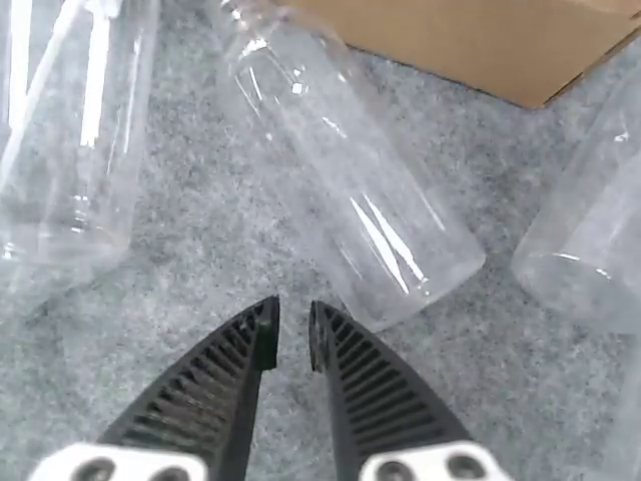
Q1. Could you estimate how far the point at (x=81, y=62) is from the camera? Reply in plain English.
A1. The point at (x=81, y=62) is at a depth of 0.152 m.

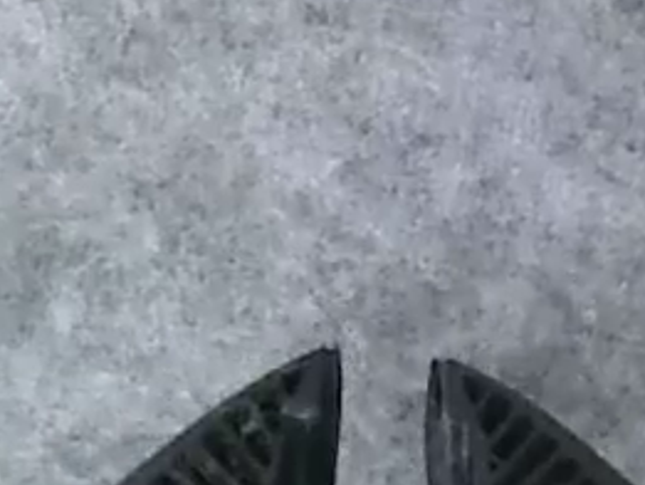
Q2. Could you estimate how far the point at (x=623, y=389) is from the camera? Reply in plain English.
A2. The point at (x=623, y=389) is at a depth of 0.145 m.

